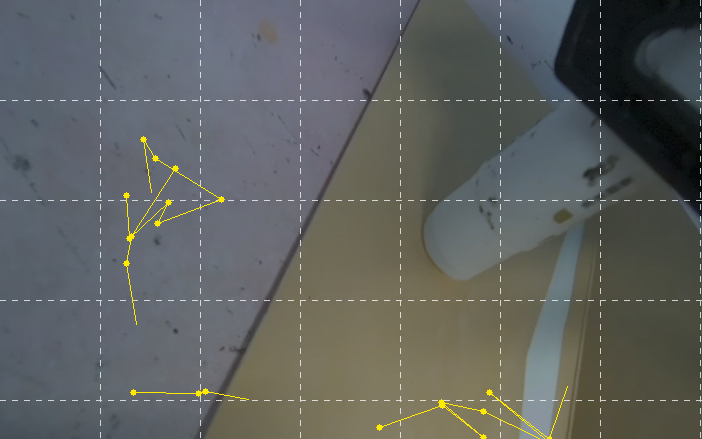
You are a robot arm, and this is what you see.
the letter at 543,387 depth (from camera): 15.0 centimetres
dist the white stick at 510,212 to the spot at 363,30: 7.5 centimetres
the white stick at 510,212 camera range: 12.5 centimetres
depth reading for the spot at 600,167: 10.9 centimetres
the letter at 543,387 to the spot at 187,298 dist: 11.8 centimetres
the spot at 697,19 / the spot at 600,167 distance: 2.9 centimetres
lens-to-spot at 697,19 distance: 8.7 centimetres
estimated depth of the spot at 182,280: 9.7 centimetres
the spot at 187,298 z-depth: 9.6 centimetres
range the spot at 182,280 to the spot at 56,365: 2.8 centimetres
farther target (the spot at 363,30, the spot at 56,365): The spot at 363,30
